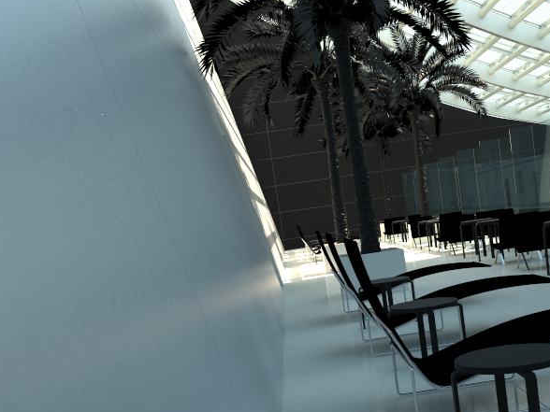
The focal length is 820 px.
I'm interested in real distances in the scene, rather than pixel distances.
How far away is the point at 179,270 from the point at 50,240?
5.67 ft

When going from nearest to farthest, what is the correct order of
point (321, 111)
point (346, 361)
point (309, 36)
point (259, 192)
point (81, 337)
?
point (81, 337)
point (346, 361)
point (309, 36)
point (259, 192)
point (321, 111)

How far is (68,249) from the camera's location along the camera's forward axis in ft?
6.55

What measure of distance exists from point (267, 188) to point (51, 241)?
36.0 meters

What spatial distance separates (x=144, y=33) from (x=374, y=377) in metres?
3.27

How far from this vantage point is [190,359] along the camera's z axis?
2.99 meters

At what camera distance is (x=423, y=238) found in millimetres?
25926

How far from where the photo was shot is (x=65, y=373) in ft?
5.26

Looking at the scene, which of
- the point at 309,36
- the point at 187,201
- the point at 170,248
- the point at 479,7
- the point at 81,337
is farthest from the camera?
the point at 479,7

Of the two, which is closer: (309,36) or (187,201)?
(187,201)

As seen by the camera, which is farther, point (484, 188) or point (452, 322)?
point (484, 188)

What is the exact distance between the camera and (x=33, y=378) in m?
1.43

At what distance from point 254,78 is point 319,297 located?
25.6 meters

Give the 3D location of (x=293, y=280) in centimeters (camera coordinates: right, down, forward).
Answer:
(40, 166, 1806)

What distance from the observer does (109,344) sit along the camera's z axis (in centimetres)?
200

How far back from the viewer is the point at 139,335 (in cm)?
235

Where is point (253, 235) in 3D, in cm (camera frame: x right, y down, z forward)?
(-31, 44, 1181)

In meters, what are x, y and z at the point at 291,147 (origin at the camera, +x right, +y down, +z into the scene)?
(0.77, -2.62, 37.87)

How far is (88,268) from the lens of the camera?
2.10 metres

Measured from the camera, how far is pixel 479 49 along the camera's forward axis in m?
28.9

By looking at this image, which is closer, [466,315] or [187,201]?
[187,201]

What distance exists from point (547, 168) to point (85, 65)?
1554 cm

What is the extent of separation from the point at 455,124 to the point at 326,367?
1266 inches
